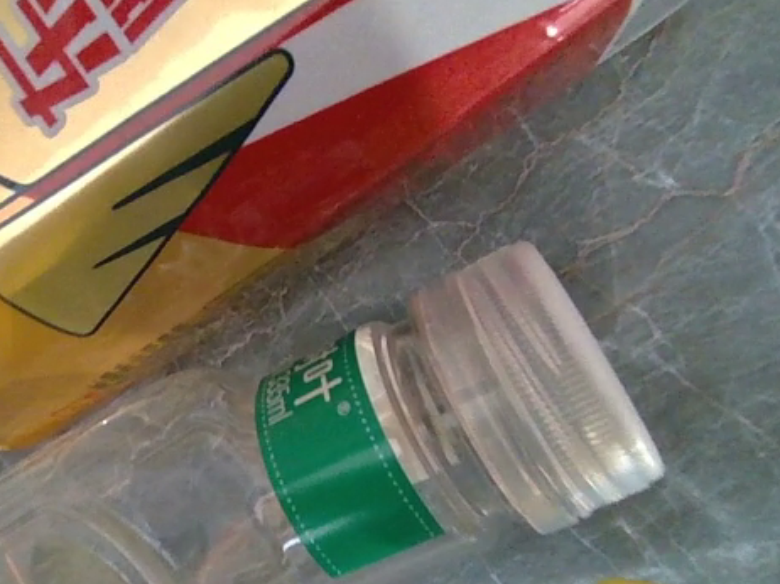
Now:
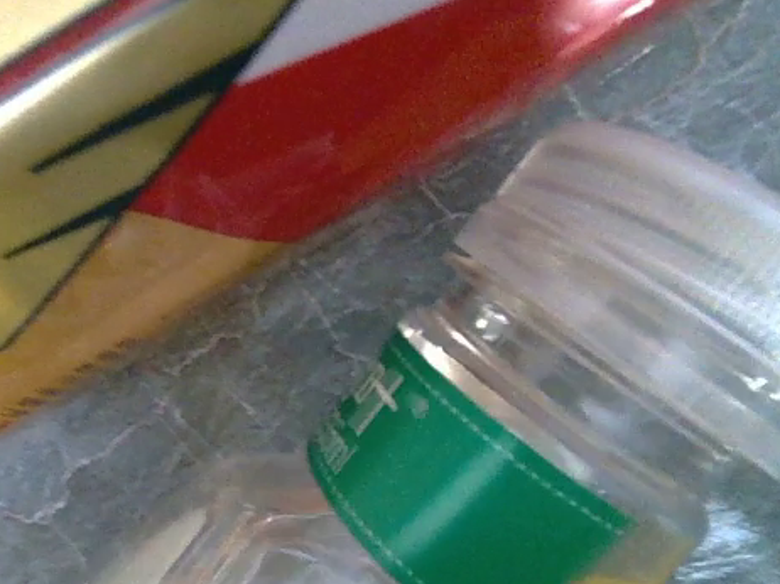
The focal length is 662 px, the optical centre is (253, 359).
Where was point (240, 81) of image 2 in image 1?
[246, 143]
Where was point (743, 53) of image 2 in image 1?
[654, 83]
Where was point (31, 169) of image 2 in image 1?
[111, 208]
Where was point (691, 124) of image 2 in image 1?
[619, 140]
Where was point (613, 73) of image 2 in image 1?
[554, 104]
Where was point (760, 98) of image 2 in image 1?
[671, 118]
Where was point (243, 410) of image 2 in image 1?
hidden
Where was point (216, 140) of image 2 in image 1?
[233, 182]
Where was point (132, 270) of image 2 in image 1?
[181, 273]
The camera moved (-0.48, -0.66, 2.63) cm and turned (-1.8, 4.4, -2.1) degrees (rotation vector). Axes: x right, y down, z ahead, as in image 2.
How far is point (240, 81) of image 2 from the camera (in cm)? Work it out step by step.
In image 1: (246, 143)
Lens distortion: small
Corrected for the turn = (246, 143) rotated by (1.8, -4.4, 2.1) degrees = (203, 118)
Disparity in x = 203 - 240 = -37 px
Pixels from centre = 203 - 253 = -50 px
Depth = (focal length · move right - pixels from centre · move ahead) / disparity = (662 · (-0.48) - (-50) · 2.63) / (-37) = (-317.76 - (-131.5)) / (-37) = -186.26 / (-37) = 5.0 cm
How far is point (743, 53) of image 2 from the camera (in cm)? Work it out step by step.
In image 1: (654, 83)
Lens distortion: small
Corrected for the turn = (654, 83) rotated by (1.8, -4.4, 2.1) degrees = (602, 84)
Disparity in x = 602 - 743 = -141 px
Pixels from centre = 602 - 253 = 349 px
Depth = (focal length · move right - pixels from centre · move ahead) / disparity = (662 · (-0.48) - 349 · 2.63) / (-141) = (-317.76 - 917.87) / (-141) = -1235.63 / (-141) = 8.8 cm
